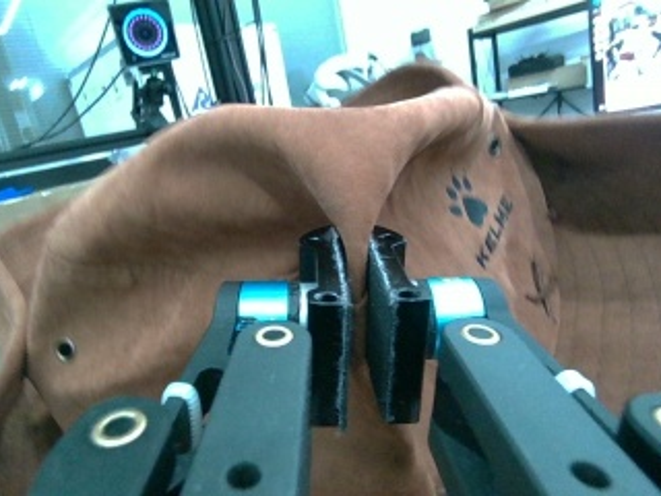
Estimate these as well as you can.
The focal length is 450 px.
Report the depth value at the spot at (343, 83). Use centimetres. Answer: 272.6
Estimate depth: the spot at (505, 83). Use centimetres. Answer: 299.0
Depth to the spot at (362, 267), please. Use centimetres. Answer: 10.3
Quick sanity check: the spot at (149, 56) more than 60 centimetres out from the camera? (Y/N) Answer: Y.
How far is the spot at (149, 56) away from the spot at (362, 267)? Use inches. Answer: 41.3
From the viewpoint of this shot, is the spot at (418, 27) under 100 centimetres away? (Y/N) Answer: N.
